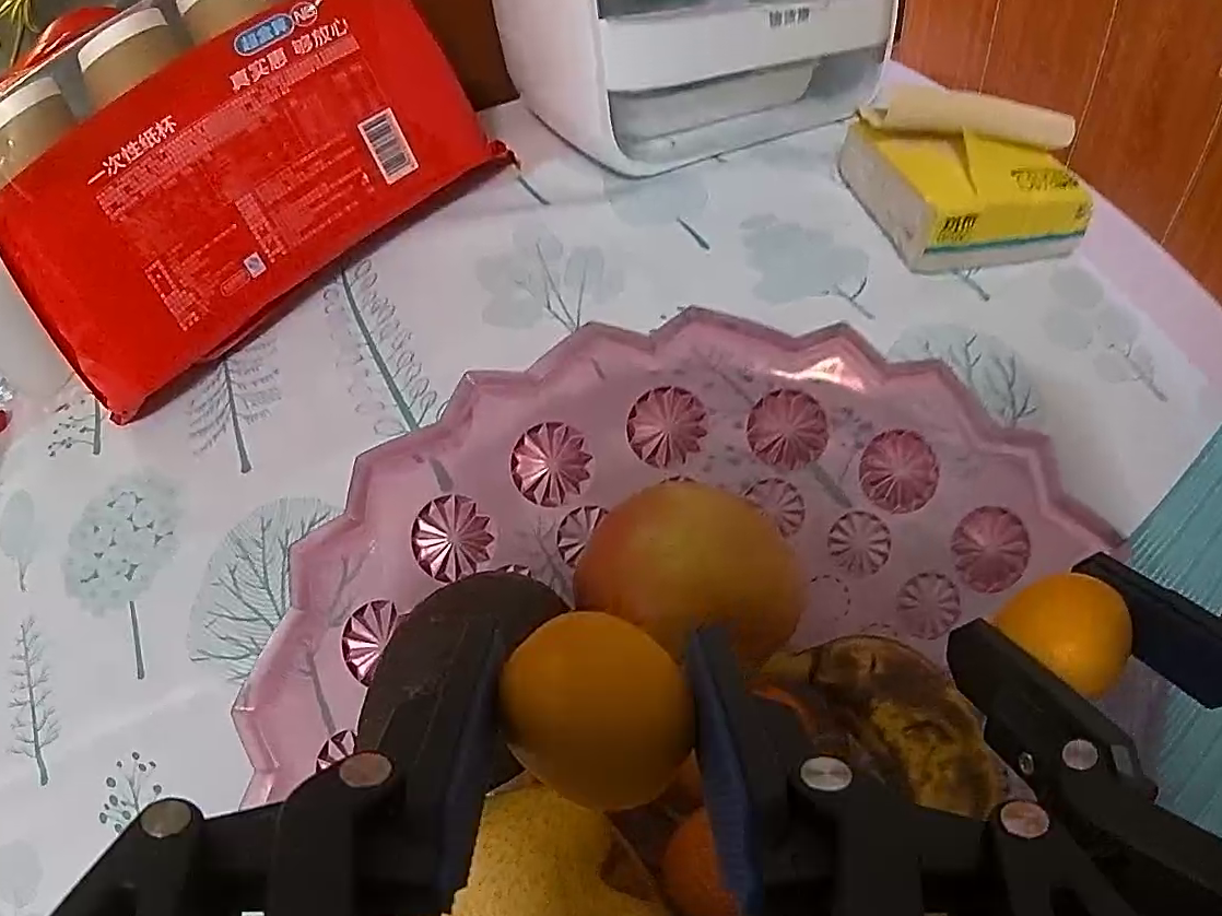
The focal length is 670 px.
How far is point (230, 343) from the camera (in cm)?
33.8
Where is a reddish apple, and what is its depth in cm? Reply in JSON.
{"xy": [686, 572], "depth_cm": 17.8}
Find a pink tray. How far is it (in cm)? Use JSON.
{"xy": [970, 403], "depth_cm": 20.1}
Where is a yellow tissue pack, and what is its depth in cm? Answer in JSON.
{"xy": [970, 196], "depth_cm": 29.0}
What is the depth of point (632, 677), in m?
0.101
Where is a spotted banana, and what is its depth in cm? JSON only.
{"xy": [906, 718], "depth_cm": 17.5}
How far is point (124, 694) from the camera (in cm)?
24.3
